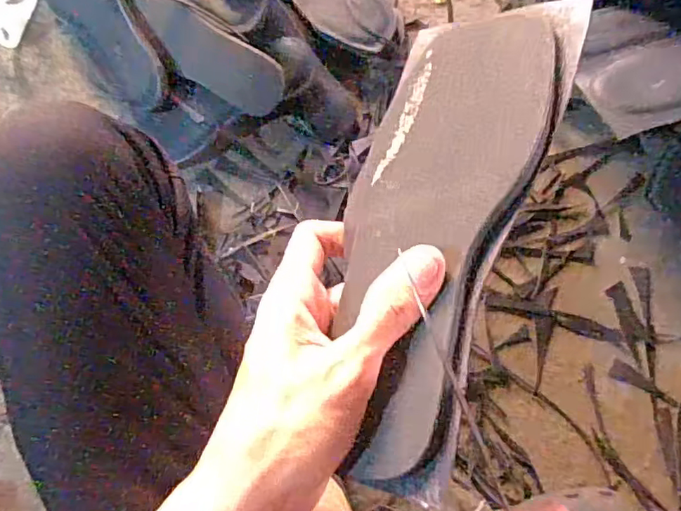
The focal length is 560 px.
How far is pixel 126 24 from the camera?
0.629 metres

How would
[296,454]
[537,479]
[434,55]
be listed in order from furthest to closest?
1. [537,479]
2. [434,55]
3. [296,454]

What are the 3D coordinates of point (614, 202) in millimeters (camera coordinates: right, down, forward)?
(329, -64, 675)

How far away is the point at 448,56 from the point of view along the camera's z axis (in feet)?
0.997

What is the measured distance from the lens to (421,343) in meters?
0.242

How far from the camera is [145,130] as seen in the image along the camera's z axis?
2.131 ft

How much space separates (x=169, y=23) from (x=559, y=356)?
58.3cm

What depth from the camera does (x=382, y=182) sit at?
294 mm

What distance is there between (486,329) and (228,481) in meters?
0.479

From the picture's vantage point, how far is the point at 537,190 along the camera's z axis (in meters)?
0.665

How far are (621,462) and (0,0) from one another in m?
0.909

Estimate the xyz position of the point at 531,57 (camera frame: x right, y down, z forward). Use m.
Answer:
(0.095, -0.098, 0.278)

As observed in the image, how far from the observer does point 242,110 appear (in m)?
0.649

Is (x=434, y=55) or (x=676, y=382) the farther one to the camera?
(x=676, y=382)

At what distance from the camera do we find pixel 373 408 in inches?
9.44

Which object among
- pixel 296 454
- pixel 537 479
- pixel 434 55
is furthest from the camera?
pixel 537 479

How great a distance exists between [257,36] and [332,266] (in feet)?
1.408

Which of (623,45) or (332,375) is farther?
(623,45)

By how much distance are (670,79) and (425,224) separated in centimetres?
51.6

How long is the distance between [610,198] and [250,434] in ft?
1.935

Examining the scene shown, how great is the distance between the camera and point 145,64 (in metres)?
0.633

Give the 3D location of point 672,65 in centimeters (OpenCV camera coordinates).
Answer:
(36.8, -21.1, 62.4)

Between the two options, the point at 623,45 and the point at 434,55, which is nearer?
the point at 434,55
